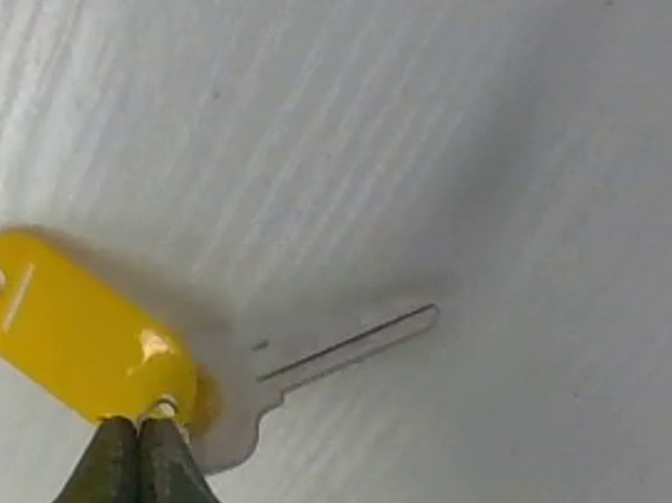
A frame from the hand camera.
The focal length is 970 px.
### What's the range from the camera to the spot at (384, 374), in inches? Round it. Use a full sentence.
The estimated depth of the spot at (384, 374) from the camera is 7 inches.

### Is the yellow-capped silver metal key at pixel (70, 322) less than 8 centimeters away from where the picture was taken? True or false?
false

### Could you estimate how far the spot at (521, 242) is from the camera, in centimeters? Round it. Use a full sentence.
Along the camera's viewing axis, the spot at (521, 242) is 16 centimeters out.

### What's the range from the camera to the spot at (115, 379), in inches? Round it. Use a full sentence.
In this image, the depth of the spot at (115, 379) is roughly 6 inches.

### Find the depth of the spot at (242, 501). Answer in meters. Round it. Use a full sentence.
The distance from the camera to the spot at (242, 501) is 0.18 meters.

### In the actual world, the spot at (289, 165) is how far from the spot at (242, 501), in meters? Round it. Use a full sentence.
The direct distance between the spot at (289, 165) and the spot at (242, 501) works out to 0.06 meters.

